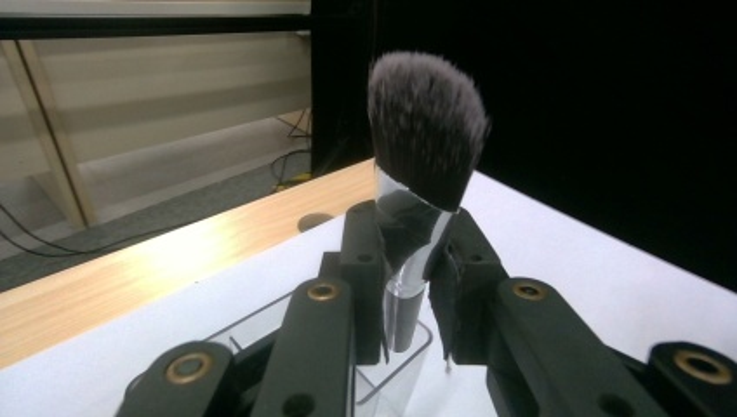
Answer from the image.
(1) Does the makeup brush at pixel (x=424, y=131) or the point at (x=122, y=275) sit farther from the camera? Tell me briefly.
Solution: The point at (x=122, y=275) is more distant.
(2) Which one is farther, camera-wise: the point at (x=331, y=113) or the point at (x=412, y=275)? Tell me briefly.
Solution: That's the point at (x=331, y=113).
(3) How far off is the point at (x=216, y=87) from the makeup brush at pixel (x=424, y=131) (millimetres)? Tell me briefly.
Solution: About 1520 millimetres.
